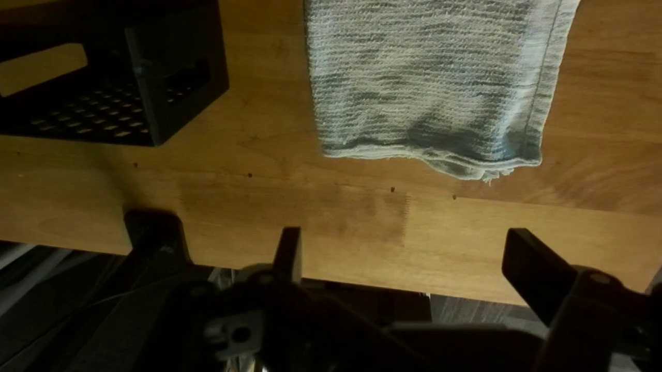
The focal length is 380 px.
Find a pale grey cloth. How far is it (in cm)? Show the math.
Location: (435, 68)
Edge pixels: (312, 90), (553, 90)
Apparent size = 553 − 312 = 241 px
Actual size ≈ 20.6 cm
Depth = focal length × actual size / apparent size = 380 × 20.6 / 241 = 32.5 cm
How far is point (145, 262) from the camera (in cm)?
44.9
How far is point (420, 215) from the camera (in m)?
0.42
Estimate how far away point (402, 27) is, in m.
0.32
